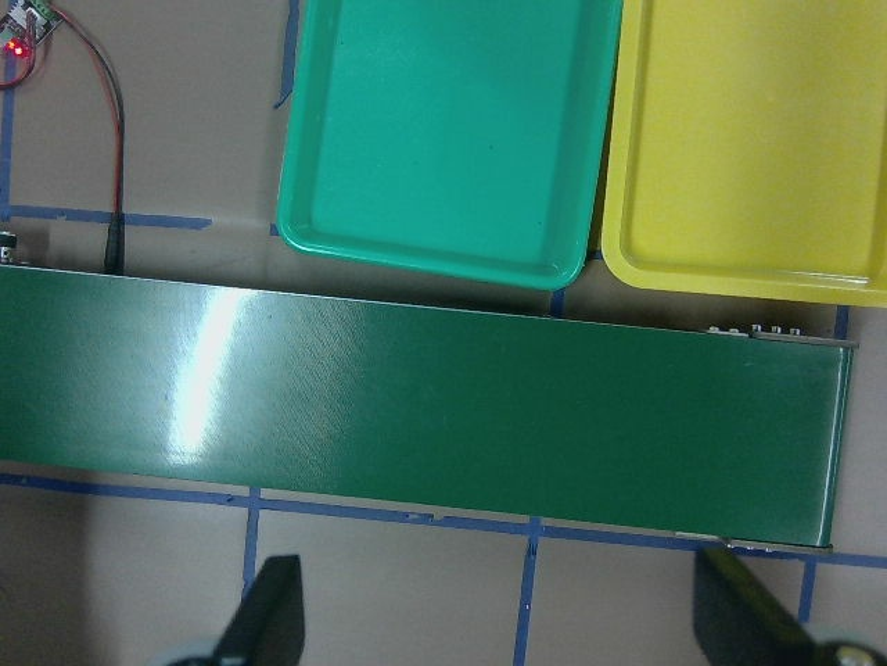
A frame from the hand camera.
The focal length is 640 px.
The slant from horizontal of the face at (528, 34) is 0°.
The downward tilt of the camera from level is 86°.
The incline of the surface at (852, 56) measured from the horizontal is 1°.
